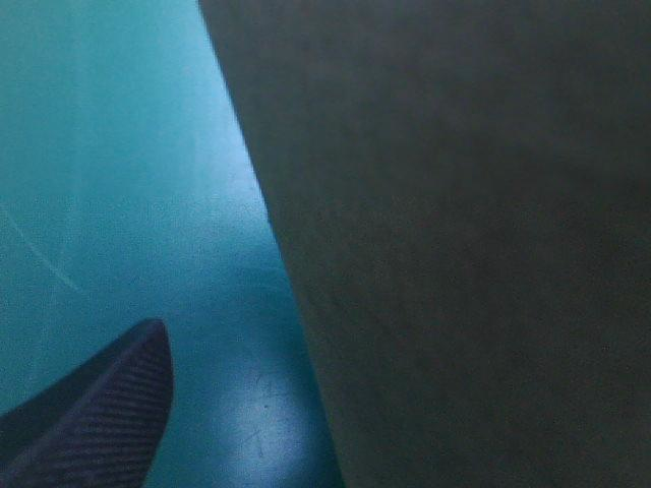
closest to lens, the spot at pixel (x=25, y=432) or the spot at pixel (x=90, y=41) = spot at pixel (x=25, y=432)
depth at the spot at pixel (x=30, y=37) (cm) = 30.1
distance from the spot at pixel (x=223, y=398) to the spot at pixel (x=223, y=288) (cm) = 6.4
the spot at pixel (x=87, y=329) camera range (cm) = 28.5
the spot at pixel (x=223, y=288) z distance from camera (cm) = 30.5
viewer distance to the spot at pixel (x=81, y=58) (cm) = 30.6
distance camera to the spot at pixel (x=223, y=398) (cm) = 29.7
